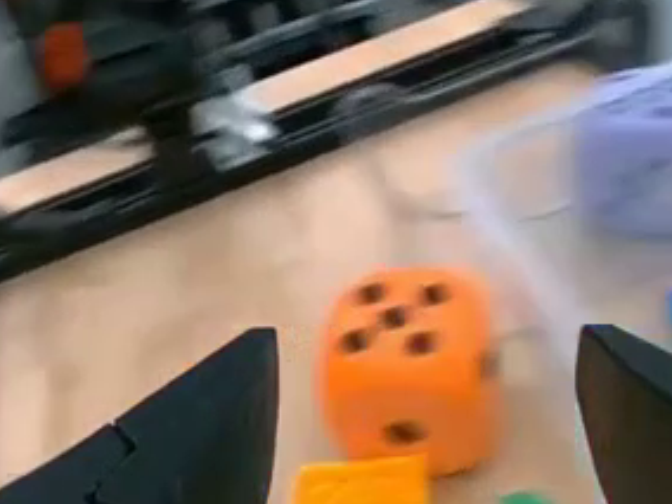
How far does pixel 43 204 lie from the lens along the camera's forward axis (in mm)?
675

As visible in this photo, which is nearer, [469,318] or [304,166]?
[469,318]

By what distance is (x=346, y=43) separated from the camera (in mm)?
2303

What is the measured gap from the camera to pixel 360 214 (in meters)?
0.587

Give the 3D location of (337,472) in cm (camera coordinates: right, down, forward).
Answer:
(0.1, 11.0, 38.6)

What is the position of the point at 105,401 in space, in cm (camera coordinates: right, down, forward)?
(-14.9, 9.6, 49.8)

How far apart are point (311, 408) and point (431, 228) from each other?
0.558ft

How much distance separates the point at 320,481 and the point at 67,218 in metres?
0.363

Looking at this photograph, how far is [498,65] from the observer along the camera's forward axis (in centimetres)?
68.6

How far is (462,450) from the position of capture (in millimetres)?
376

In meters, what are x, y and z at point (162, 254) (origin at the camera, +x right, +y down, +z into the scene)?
(-0.138, 0.001, 0.612)

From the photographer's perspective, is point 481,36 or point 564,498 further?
point 481,36

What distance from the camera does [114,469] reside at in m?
0.065

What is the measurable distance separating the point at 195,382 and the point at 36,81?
278.7 cm

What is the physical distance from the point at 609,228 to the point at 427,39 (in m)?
0.365

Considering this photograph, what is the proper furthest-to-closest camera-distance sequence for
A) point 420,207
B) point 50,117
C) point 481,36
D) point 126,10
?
point 50,117 > point 481,36 > point 420,207 > point 126,10

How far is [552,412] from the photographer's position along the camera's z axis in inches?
16.02

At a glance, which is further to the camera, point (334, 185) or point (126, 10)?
point (334, 185)

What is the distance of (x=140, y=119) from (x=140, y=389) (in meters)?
0.228

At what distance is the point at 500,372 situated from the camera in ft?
1.433

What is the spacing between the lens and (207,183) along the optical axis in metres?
0.648

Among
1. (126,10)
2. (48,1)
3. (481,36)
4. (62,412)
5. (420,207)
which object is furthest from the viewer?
(481,36)
